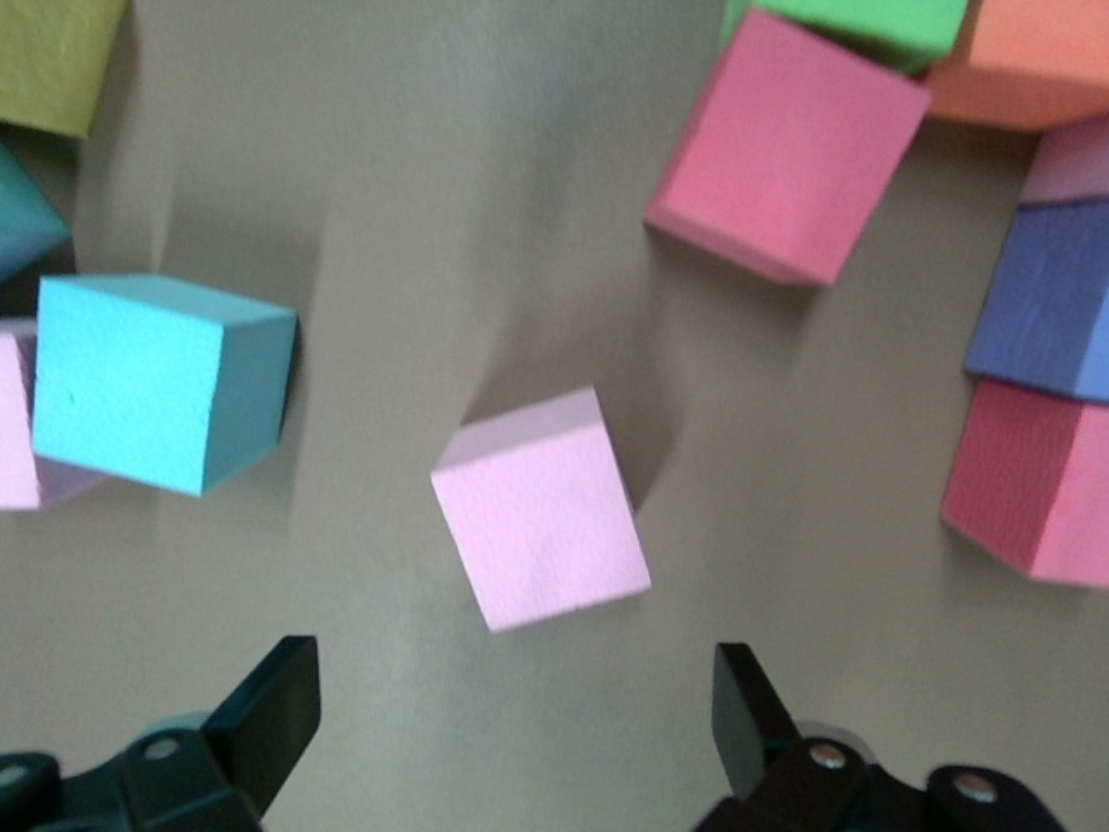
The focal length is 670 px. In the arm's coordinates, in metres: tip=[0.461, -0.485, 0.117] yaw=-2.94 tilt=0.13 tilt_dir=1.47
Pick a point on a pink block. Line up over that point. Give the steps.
Pink block: at (529, 486)
Spot straight below the gripper: (535, 570)
Gap right in the image ≈ -0.001 m
Gap up in the image ≈ 0.030 m
Image right, in the arm's axes = (cos(yaw), sin(yaw)) = (cos(-2.94), sin(-2.94)) = (-0.980, -0.200)
Image up, in the arm's axes = (-sin(yaw), cos(yaw)) = (0.200, -0.980)
Move = gap right × image right + gap up × image up = -0.001 × (-0.980, -0.200) + 0.030 × (0.200, -0.980) = (0.007, -0.029) m
Goal = tip + move = (0.461, -0.485) + (0.007, -0.029) = (0.468, -0.514) m
Distance to move = √(0.007² + (-0.029)²) = 0.030 m
Lined up before moving (within 0.02 m)? 0.030 ≥ 0.02, so no
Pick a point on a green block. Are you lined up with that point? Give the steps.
Green block: at (903, 35)
Spot straight below the gripper: (535, 570)
Gap right in the image ≈ 0.108 m
Gap up in the image ≈ 0.160 m
Image right, in the arm's axes = (cos(yaw), sin(yaw)) = (cos(-2.94), sin(-2.94)) = (-0.980, -0.200)
Image up, in the arm's axes = (-sin(yaw), cos(yaw)) = (0.200, -0.980)
Move = gap right × image right + gap up × image up = 0.108 × (-0.980, -0.200) + 0.160 × (0.200, -0.980) = (-0.074, -0.178) m
Goal = tip + move = (0.461, -0.485) + (-0.074, -0.178) = (0.387, -0.663) m
Distance to move = √((-0.074)² + (-0.178)²) = 0.193 m
Lined up (within 0.02 m)? 0.193 ≥ 0.02, so no
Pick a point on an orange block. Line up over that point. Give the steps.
Orange block: at (1026, 68)
Spot straight below the gripper: (535, 570)
Gap right in the image ≈ 0.144 m
Gap up in the image ≈ 0.150 m
Image right, in the arm's axes = (cos(yaw), sin(yaw)) = (cos(-2.94), sin(-2.94)) = (-0.980, -0.200)
Image up, in the arm's axes = (-sin(yaw), cos(yaw)) = (0.200, -0.980)
Move = gap right × image right + gap up × image up = 0.144 × (-0.980, -0.200) + 0.150 × (0.200, -0.980) = (-0.111, -0.176) m
Goal = tip + move = (0.461, -0.485) + (-0.111, -0.176) = (0.350, -0.661) m
Distance to move = √((-0.111)² + (-0.176)²) = 0.208 m
Lined up before moving (within 0.02 m)? 0.208 ≥ 0.02, so no
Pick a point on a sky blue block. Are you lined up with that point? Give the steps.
Sky blue block: at (163, 371)
Spot straight below the gripper: (535, 570)
Gap right in the image ≈ -0.119 m
Gap up in the image ≈ 0.069 m
Image right, in the arm's axes = (cos(yaw), sin(yaw)) = (cos(-2.94), sin(-2.94)) = (-0.980, -0.200)
Image up, in the arm's axes = (-sin(yaw), cos(yaw)) = (0.200, -0.980)
Move = gap right × image right + gap up × image up = -0.119 × (-0.980, -0.200) + 0.069 × (0.200, -0.980) = (0.130, -0.044) m
Goal = tip + move = (0.461, -0.485) + (0.130, -0.044) = (0.591, -0.529) m
Distance to move = √(0.130² + (-0.044)²) = 0.137 m
Lined up (within 0.02 m)? 0.137 ≥ 0.02, so no
